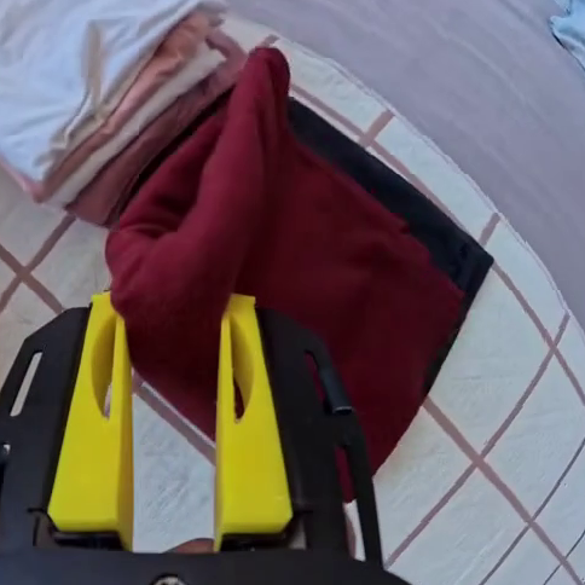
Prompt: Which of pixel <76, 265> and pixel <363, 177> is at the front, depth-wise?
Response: Pixel <76, 265>

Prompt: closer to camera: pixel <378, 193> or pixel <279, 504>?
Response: Pixel <279, 504>

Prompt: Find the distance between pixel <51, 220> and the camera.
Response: 0.300 m

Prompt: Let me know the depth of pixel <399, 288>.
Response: 0.336 m

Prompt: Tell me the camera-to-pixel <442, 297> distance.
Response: 0.354 m

